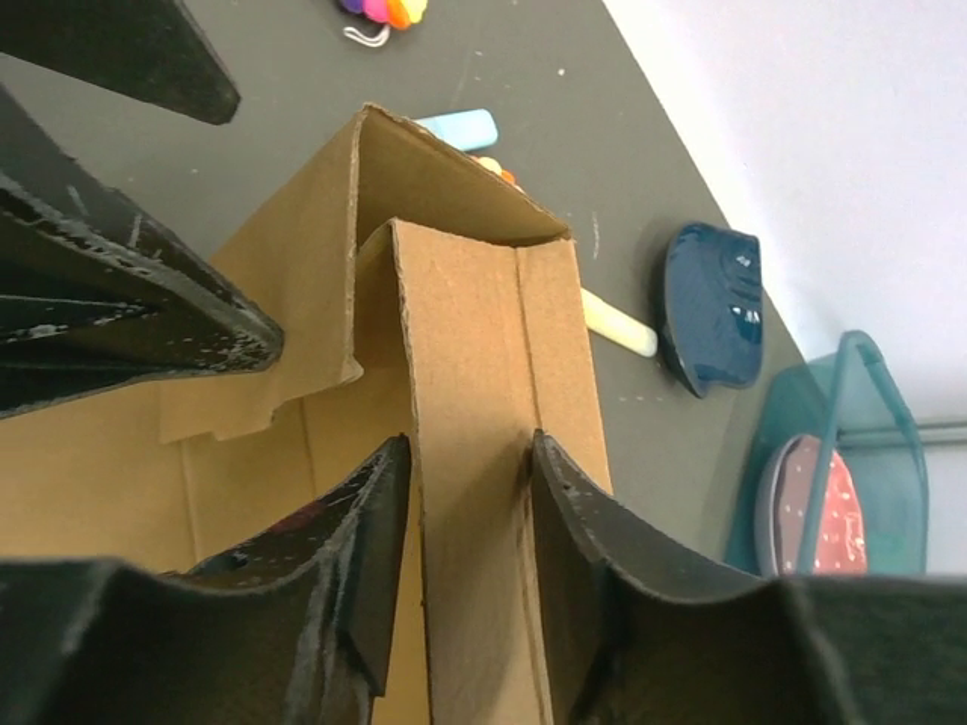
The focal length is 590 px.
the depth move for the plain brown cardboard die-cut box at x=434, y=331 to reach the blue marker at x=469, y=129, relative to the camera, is farther
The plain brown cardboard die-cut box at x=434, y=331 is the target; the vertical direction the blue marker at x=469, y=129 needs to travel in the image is down.
